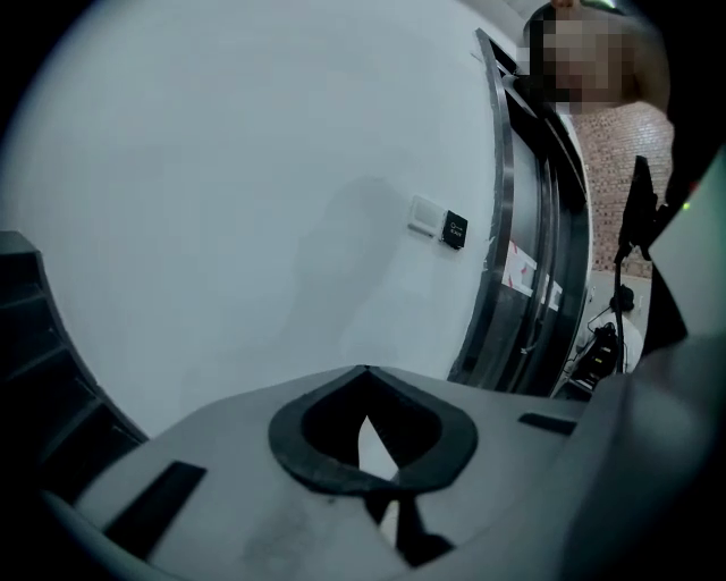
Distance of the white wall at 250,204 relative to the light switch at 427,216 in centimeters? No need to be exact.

~42 centimetres

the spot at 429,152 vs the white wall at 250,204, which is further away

the spot at 429,152

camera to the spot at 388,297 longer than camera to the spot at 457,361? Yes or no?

no

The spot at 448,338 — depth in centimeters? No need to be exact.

~49 centimetres

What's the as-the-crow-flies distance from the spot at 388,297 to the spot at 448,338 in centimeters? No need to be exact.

~26 centimetres

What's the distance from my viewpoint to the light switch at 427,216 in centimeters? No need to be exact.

~41 centimetres

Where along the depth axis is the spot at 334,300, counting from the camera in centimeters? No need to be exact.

~38 centimetres

